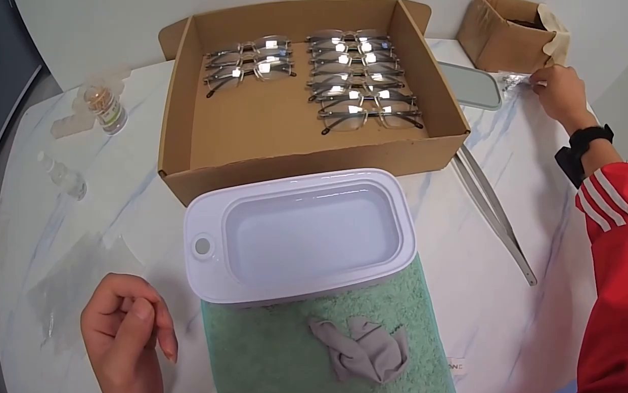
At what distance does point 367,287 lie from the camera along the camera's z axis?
31.7 cm

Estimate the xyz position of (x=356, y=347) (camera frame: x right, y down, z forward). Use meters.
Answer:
(0.035, 0.147, 0.277)

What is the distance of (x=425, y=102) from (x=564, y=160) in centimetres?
22.6

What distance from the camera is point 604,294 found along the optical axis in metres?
0.192

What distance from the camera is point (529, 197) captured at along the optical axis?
353 mm

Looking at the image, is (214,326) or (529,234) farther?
(529,234)

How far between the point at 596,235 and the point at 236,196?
39.4 cm

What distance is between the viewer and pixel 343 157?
294 mm

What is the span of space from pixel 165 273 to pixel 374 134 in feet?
1.008

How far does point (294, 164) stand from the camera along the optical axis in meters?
0.290

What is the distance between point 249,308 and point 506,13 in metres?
0.602

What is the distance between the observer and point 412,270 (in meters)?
0.322

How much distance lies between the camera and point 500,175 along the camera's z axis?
36.7 cm

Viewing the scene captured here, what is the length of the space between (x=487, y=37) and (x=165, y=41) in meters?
0.528

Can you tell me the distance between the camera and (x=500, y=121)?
404 mm

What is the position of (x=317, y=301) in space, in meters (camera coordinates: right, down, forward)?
(0.000, 0.109, 0.314)

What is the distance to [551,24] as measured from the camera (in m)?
0.379

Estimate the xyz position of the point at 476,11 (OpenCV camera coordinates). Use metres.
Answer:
(0.252, -0.307, 0.392)

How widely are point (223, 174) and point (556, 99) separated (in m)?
0.445
